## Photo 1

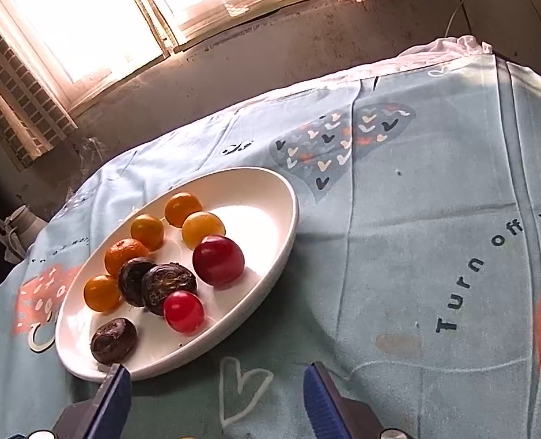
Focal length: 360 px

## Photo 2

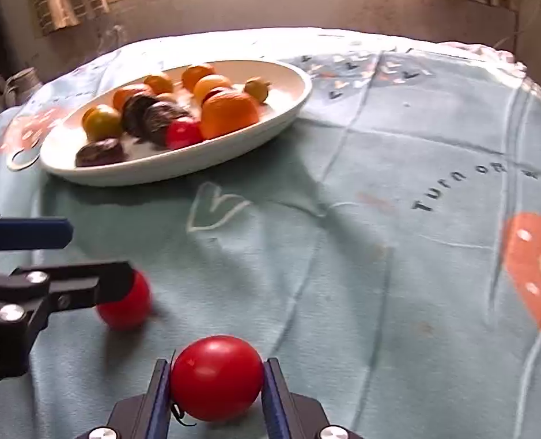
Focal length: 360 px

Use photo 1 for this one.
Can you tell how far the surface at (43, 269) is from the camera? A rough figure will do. Approx. 47 centimeters
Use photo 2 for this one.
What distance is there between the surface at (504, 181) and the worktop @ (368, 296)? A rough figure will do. Approx. 15 centimeters
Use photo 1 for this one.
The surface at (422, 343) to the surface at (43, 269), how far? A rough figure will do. Approx. 53 centimeters
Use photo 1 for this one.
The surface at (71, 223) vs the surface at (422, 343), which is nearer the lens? The surface at (422, 343)
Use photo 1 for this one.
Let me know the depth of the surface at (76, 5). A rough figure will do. Approx. 97 centimeters
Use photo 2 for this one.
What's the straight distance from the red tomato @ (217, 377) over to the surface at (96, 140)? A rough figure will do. Approx. 27 centimeters
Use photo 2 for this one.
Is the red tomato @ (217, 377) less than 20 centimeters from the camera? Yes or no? Yes
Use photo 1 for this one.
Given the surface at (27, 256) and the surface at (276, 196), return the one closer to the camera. The surface at (276, 196)
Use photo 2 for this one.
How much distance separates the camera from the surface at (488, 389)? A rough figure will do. Approx. 11 centimeters
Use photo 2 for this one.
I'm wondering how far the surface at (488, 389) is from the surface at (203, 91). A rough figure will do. Approx. 32 centimeters
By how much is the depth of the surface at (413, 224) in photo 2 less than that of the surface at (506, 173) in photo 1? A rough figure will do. 4 centimeters
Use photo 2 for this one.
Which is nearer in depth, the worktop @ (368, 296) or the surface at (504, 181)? The worktop @ (368, 296)
